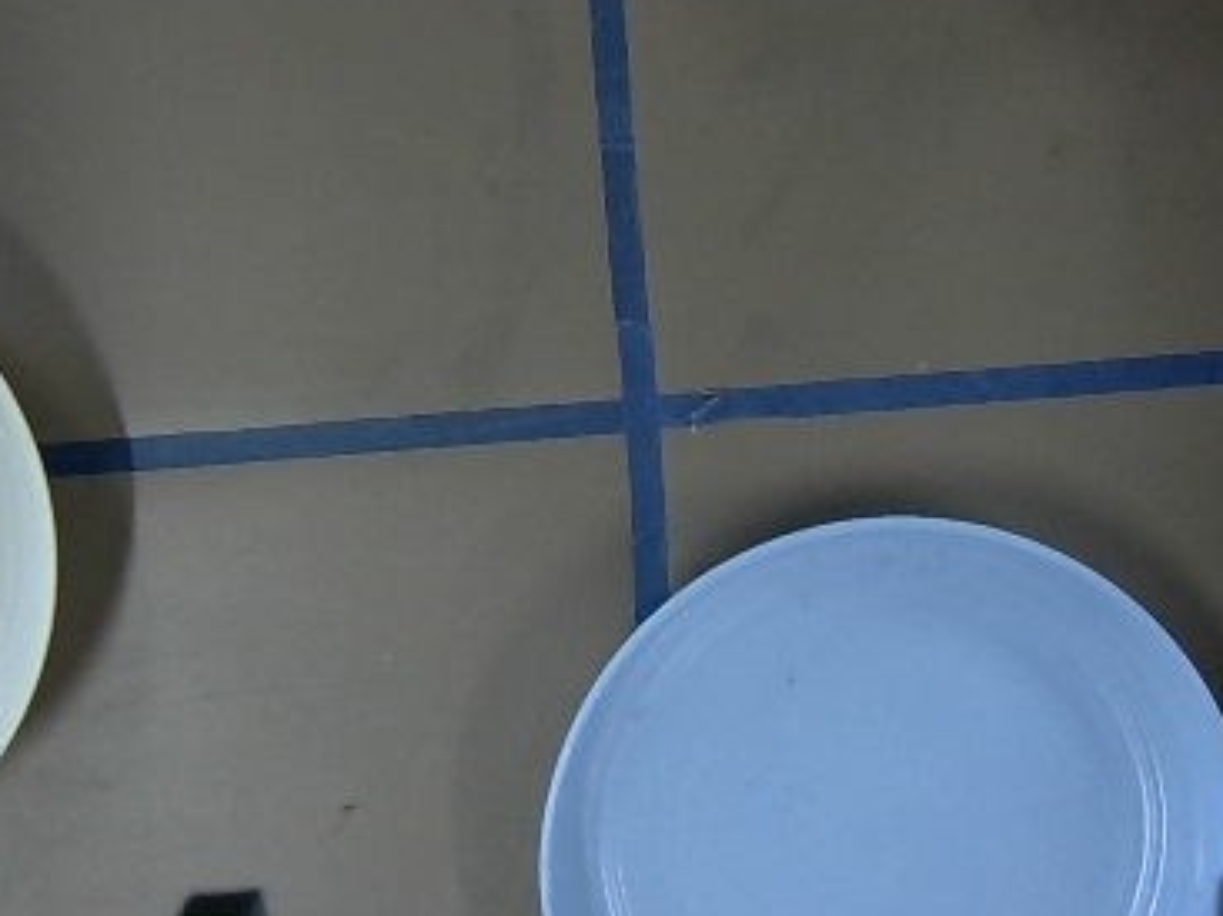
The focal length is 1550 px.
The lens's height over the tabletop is 449 millimeters.
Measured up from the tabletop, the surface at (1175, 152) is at 0 millimeters.
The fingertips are 294 millimeters off the tabletop.
